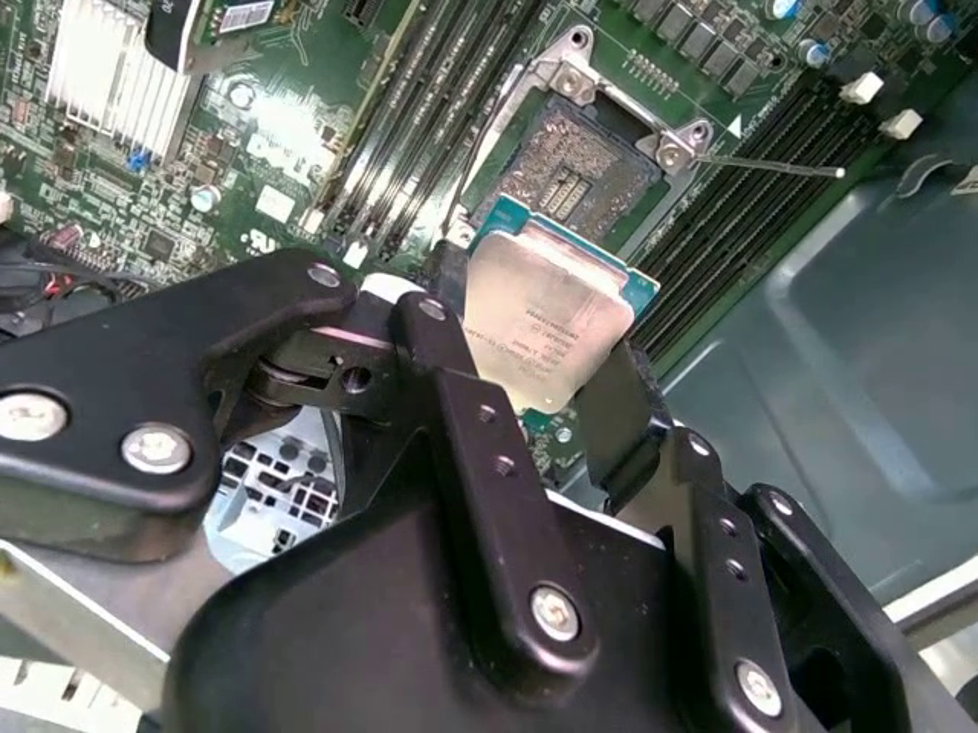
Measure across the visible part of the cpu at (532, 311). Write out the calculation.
True span ≈ 4.1 cm
Endpoints: (467, 273), (605, 355)
Span in pixels = √((605 - 467)² + (355 - 273)²) = 161 px
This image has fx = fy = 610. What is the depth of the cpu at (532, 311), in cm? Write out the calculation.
Distance from the camera = focal length · true span / span in pixels = 610 · 4.1 / 161 = 15.5 cm
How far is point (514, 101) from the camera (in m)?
0.22
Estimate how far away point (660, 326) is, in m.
0.27
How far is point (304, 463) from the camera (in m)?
0.34
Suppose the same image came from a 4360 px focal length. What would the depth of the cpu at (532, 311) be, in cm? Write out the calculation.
Distance from the camera = focal length · true span / span in pixels = 4360 · 4.1 / 161 = 111.0 cm
